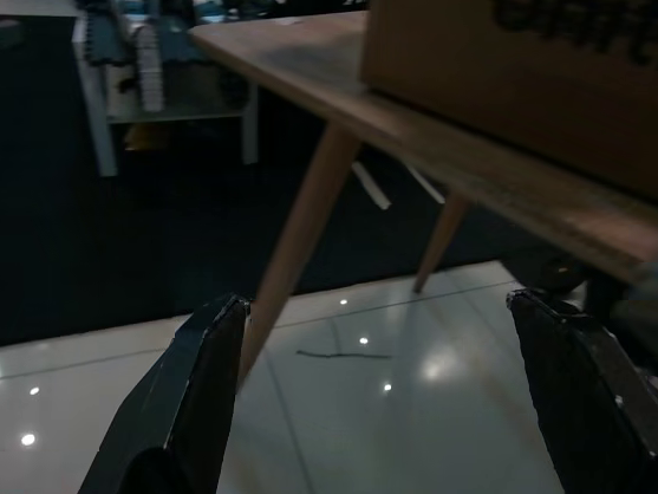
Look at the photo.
How far from the surface at 560,163 is the surface at 614,49 (centimeters)? Just the number. Answer: 8.0
What depth would a depth sensor at the camera report for the surface at 614,49 (centimeters)? Just the number. Answer: 27.7
Estimate the camera's range to the surface at 269,422. Give it in centimeters. Just the number. Answer: 94.9
What's the straight distance from the surface at 174,63 over to the surface at 304,36 (centimeters)? Just the number. Answer: 80.5
Distance between the surface at 232,39 and the surface at 269,422 please
Give it in centimeters. Just the number. Answer: 71.8
the depth at the surface at 304,36 (centimeters)? Just the number. Answer: 54.2
The surface at 425,75 is how far from the camera (centimeters)? Just the number. Answer: 37.4
